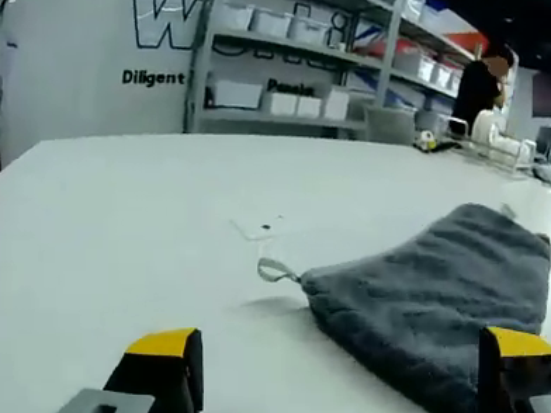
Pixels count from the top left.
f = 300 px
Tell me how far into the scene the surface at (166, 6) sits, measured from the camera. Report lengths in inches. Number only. 73.8
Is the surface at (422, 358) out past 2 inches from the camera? yes
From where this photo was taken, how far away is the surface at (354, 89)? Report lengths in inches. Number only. 110.0
